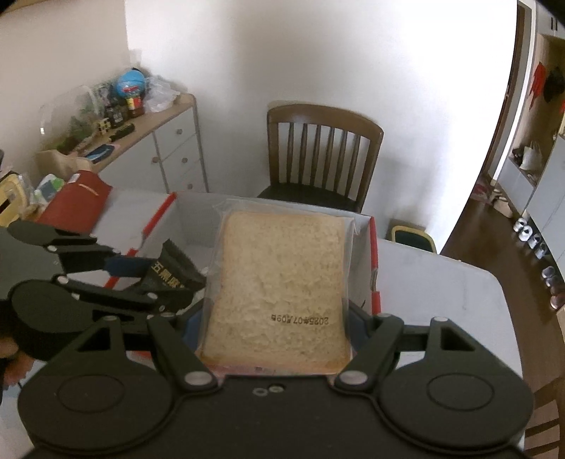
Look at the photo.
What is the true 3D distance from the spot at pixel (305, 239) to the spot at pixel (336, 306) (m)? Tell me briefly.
I'd say 0.04 m.
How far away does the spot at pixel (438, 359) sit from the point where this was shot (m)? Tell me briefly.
Roughly 0.06 m from the viewpoint.
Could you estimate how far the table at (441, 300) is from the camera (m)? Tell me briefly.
About 0.34 m.
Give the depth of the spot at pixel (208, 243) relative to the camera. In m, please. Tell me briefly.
Roughly 0.41 m from the viewpoint.
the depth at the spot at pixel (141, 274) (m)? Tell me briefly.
The spot at pixel (141, 274) sits about 0.19 m away.
